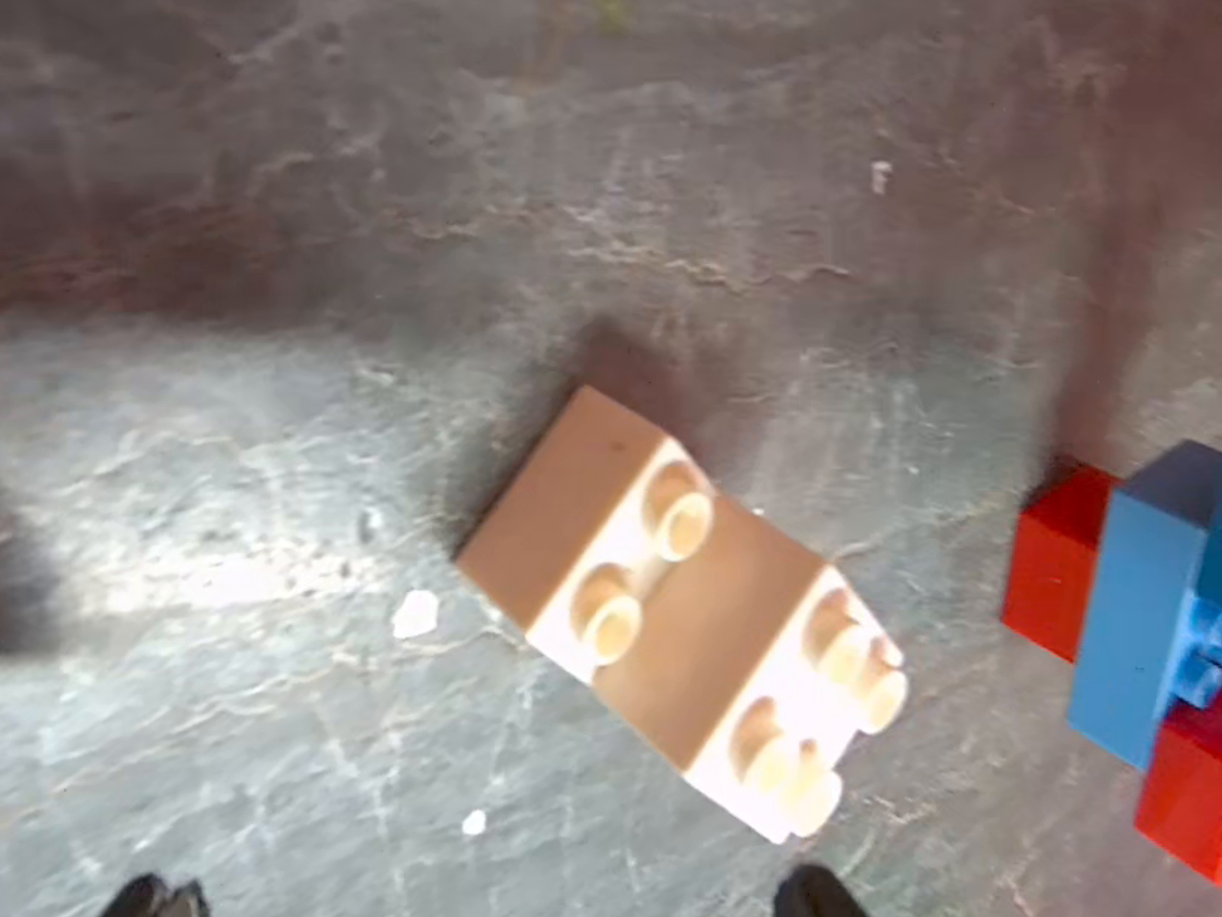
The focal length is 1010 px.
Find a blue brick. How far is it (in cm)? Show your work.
Position in the image: (1160, 653)
Edge pixels: (1142, 767), (1206, 446)
Apparent span = sqrt((1206 - 1142)**2 + (767 - 446)**2) = 327 px
Physical span ~ 7.0 cm
Distance = focal length * physical span / apparent span = 1010 * 7.0 / 327 = 21.6 cm
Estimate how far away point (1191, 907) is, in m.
0.468
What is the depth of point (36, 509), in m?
0.108
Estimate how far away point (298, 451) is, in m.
0.124
